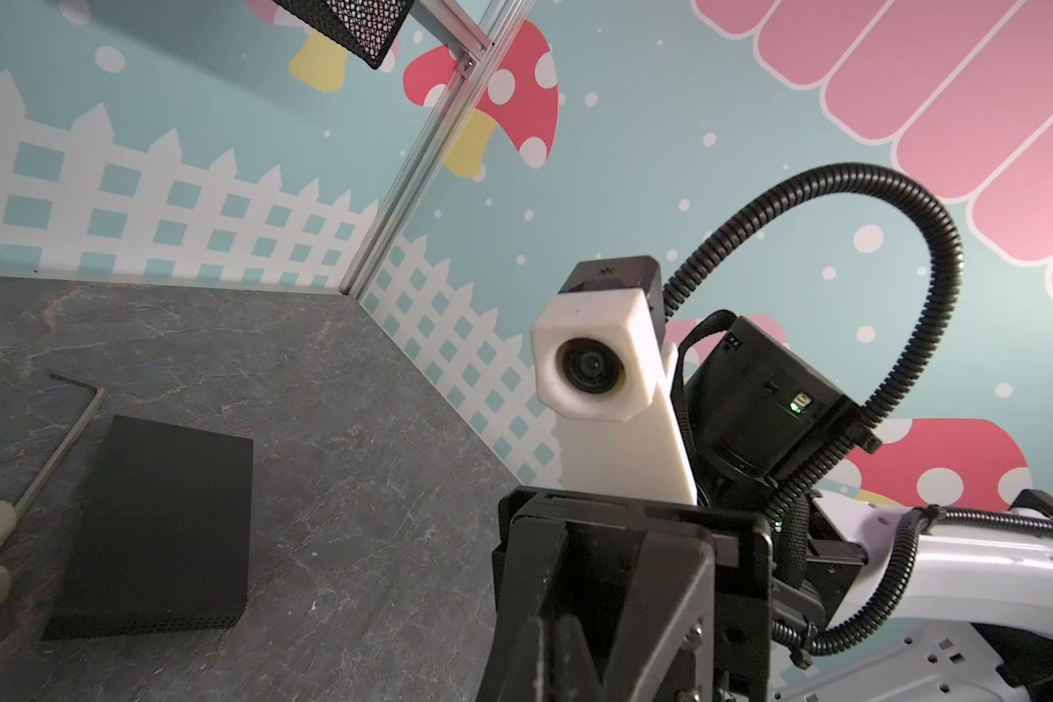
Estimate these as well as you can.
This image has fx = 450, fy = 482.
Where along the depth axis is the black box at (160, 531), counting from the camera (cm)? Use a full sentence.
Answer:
The black box at (160, 531) sits 32.3cm from the camera.
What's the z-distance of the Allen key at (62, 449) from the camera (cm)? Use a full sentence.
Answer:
The Allen key at (62, 449) appears at a camera distance of 33.8cm.
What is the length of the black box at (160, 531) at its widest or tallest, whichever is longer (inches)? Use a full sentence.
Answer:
In real life, the black box at (160, 531) is about 6.1in long.
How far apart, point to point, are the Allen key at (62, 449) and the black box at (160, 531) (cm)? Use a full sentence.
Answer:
The straight-line distance between the Allen key at (62, 449) and the black box at (160, 531) is 10.3cm.
